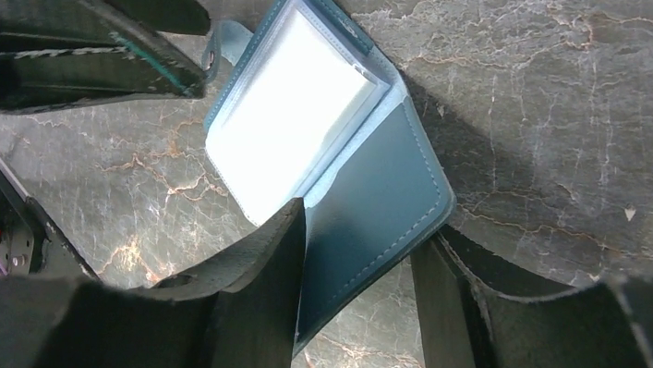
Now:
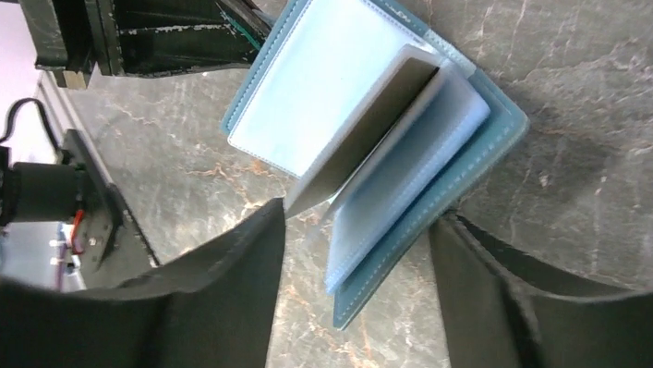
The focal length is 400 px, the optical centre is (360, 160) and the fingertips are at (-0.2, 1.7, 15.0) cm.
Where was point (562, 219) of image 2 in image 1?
[461, 145]
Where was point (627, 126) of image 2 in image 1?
[507, 43]
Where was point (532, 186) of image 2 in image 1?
[431, 118]
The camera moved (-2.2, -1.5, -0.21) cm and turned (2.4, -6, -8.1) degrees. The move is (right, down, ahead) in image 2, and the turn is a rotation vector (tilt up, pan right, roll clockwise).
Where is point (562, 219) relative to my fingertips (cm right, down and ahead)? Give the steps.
Match in image 1: (461, 145)
Lens distortion: small
Corrected for the turn = (461, 145) rotated by (-2.4, 6, 8.1) degrees = (507, 179)
Disparity in x = 507 - 562 = -55 px
Pixels from centre = 507 - 360 = 147 px
Depth = (focal length · move right - pixels from centre · move ahead) / disparity = (400 · (-2.2) - 147 · (-0.21)) / (-55) = (-880 - (-30.87)) / (-55) = -849.13 / (-55) = 15.4 cm
Right of the camera = (x - centre x) · depth / focal length = (562 - 360) · 15.4 / 400 = 7.8 cm
Down from the camera = (y - centre y) · depth / focal length = (219 - 160) · 15.4 / 400 = 2.3 cm
From the fingertips = (right, down, depth) - fingertips = (7.8, 2.3, 15.4) - (-0.2, 1.7, 15.0) = (8.0, 0.6, 0.4) cm
Between the fingers? no
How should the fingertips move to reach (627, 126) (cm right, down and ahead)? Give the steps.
Match in image 1: (507, 43)
Lens distortion: small
Corrected for the turn = (507, 43) rotated by (-2.4, 6, 8.1) degrees = (569, 81)
Disparity in x = 569 - 627 = -58 px
Pixels from centre = 569 - 360 = 209 px
Depth = (focal length · move right - pixels from centre · move ahead) / disparity = (400 · (-2.2) - 209 · (-0.21)) / (-58) = (-880 - (-43.89)) / (-58) = -836.11 / (-58) = 14.4 cm
Right of the camera = (x - centre x) · depth / focal length = (627 - 360) · 14.4 / 400 = 9.6 cm
Down from the camera = (y - centre y) · depth / focal length = (126 - 160) · 14.4 / 400 = -1.2 cm
From the fingertips = (right, down, depth) - fingertips = (9.6, -1.2, 14.4) - (-0.2, 1.7, 15.0) = (9.8, -2.9, -0.6) cm
Between the fingers? no
